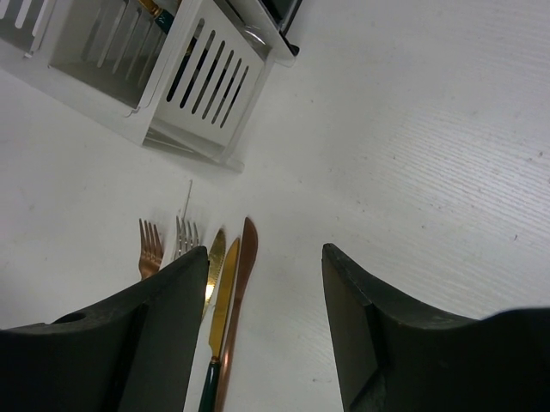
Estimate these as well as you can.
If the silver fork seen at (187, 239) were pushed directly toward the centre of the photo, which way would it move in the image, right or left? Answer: Right.
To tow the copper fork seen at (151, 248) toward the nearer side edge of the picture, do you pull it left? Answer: Yes.
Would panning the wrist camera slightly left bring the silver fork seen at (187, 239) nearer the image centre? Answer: Yes.
